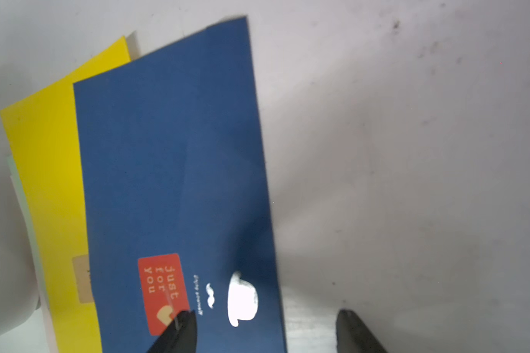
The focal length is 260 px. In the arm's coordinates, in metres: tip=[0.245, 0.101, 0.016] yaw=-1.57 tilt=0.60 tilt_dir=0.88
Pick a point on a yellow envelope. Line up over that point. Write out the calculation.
Yellow envelope: at (40, 120)
Going straight down, the gripper lands at: (277, 306)
Error right in the image ≈ -0.163 m
Error up in the image ≈ 0.078 m
Image right, in the arm's axes = (cos(yaw), sin(yaw)) = (cos(-1.57), sin(-1.57)) = (0.001, -1.000)
Image up, in the arm's axes = (-sin(yaw), cos(yaw)) = (1.000, 0.001)
Move = error right × image right + error up × image up = -0.163 × (0.001, -1.000) + 0.078 × (1.000, 0.001) = (0.078, 0.163) m
New position = tip + move = (0.245, 0.101) + (0.078, 0.163) = (0.323, 0.264) m
Length of the move = √(0.078² + 0.163²) = 0.181 m
Lined up to begin with (within 0.02 m)? 0.181 ≥ 0.02, so no
